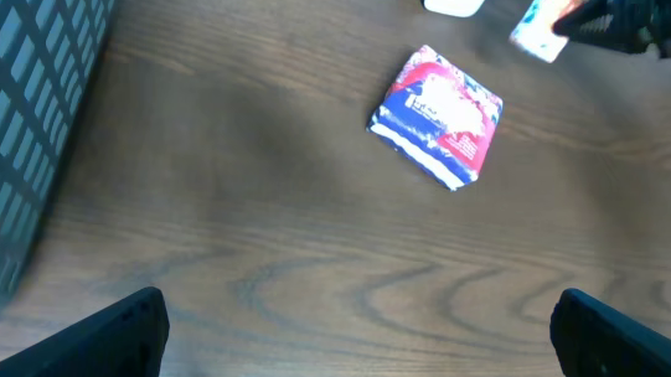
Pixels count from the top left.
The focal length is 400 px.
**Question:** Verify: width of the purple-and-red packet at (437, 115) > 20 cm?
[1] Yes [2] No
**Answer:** [2] No

